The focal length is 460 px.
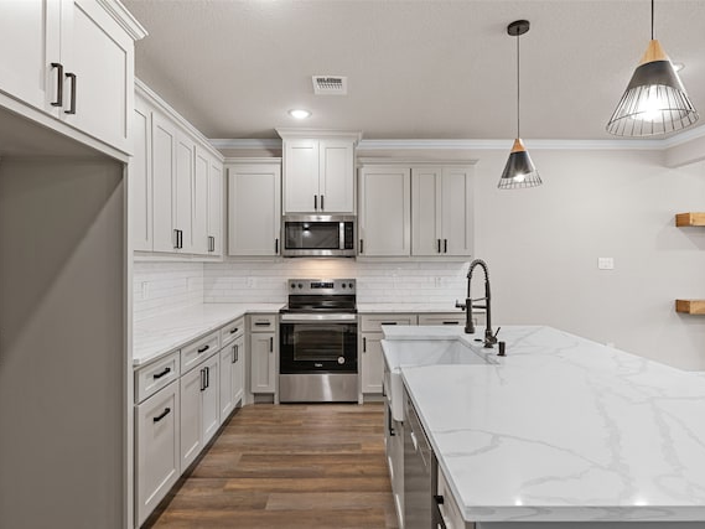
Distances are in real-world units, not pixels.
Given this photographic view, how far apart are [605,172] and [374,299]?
2788 millimetres

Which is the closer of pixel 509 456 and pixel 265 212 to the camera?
pixel 509 456

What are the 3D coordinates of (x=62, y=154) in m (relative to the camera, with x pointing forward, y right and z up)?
(1.73, -1.10, 0.42)

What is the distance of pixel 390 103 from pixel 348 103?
1.11 feet

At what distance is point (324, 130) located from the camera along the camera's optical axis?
14.3ft

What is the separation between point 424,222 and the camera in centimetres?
454

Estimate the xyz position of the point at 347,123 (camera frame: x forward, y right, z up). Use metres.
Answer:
(4.20, -0.04, 1.29)

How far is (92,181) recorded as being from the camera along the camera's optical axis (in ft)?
6.06

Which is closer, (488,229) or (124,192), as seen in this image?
(124,192)

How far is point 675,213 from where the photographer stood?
4.84m

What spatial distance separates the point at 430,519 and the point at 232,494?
5.78 feet

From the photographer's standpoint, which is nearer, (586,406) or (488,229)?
(586,406)

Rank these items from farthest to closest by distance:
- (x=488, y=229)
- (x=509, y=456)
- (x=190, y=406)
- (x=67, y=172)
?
1. (x=488, y=229)
2. (x=190, y=406)
3. (x=67, y=172)
4. (x=509, y=456)

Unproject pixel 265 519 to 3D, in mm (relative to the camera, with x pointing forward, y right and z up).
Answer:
(2367, -447, -1317)

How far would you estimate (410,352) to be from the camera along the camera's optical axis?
2.61 meters

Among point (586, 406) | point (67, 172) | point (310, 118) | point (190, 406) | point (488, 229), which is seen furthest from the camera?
point (488, 229)

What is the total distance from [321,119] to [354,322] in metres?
1.87

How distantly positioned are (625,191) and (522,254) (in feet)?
4.18

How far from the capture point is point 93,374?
186 cm

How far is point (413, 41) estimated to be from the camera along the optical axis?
2.69 metres

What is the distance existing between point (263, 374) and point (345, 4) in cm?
314

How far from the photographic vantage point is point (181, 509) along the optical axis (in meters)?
2.47

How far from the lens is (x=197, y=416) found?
293 cm
